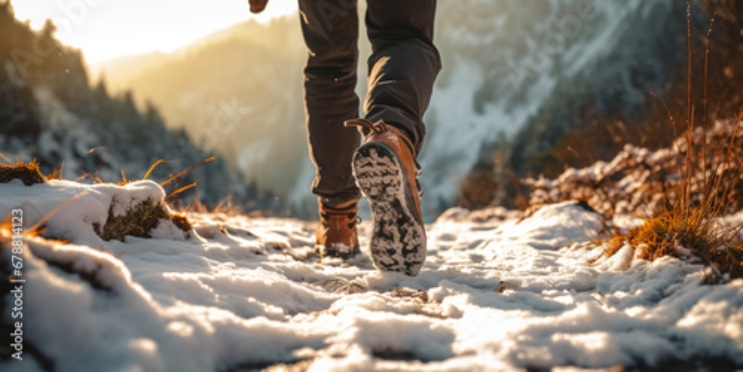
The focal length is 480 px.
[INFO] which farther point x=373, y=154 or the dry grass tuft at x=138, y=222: The dry grass tuft at x=138, y=222.
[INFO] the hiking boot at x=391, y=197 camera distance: 866 mm.
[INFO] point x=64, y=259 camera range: 525 mm.
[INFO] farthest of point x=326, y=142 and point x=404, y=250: Point x=326, y=142.
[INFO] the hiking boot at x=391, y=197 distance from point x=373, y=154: 86 mm.
